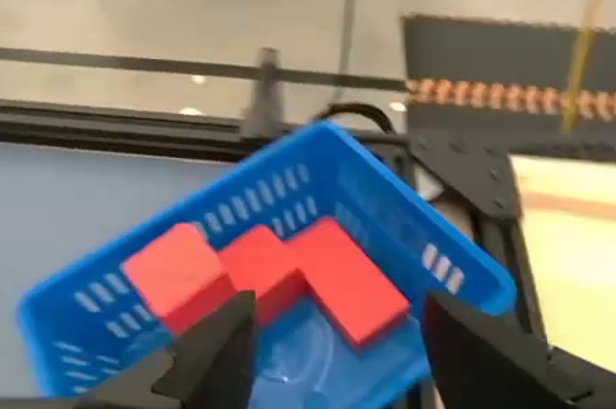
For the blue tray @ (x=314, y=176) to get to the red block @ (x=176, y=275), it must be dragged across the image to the left.
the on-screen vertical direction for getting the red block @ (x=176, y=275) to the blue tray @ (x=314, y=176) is up
